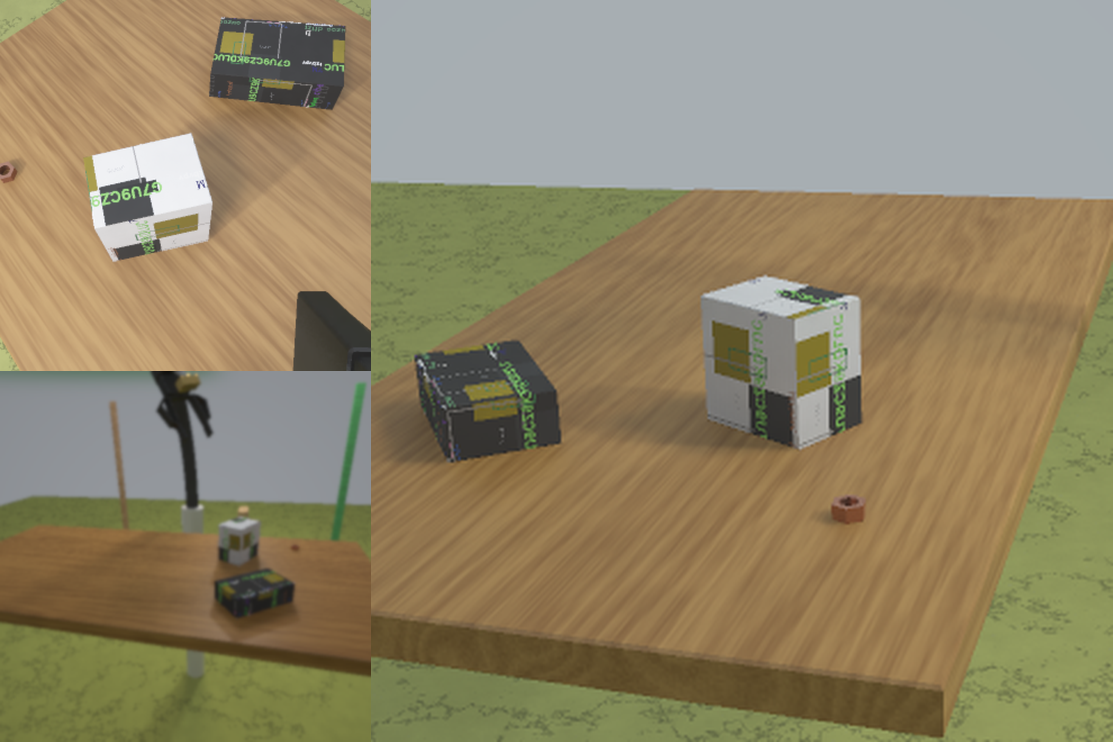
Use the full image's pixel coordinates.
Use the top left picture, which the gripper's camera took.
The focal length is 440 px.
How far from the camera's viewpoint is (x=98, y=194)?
13.39 inches

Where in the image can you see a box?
(149, 197)

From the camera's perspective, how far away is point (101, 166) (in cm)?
35.0

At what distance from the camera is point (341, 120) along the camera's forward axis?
0.48m

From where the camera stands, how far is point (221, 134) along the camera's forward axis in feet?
1.55

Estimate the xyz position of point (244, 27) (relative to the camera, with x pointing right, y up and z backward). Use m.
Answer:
(0.063, 0.172, -0.483)

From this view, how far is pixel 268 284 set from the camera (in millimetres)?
404

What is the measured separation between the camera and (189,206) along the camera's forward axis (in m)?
0.34

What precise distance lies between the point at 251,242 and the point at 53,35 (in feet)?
1.17

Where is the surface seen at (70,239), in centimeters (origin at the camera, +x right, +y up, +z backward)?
(-11.4, -5.4, -42.2)

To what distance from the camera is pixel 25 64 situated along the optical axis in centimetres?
52.0

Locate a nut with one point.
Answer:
(2, 169)

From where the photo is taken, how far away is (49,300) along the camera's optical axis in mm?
396
